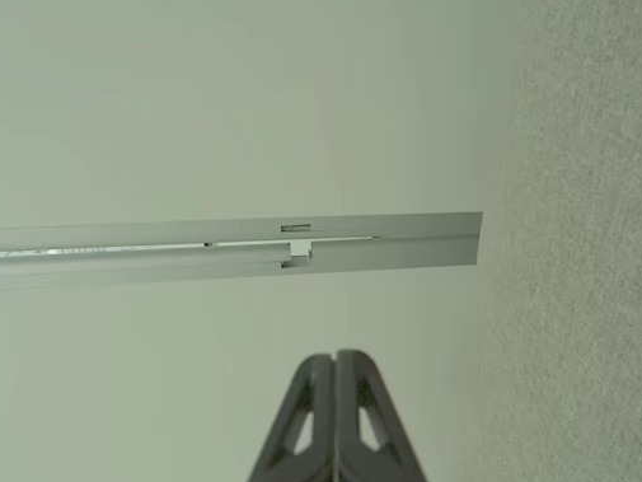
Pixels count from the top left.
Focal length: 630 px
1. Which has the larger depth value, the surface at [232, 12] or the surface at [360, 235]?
surface at [360, 235]
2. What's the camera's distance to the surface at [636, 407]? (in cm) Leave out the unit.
21.8
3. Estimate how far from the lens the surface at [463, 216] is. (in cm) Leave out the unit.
75.4
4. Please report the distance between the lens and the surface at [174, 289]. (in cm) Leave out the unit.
76.4
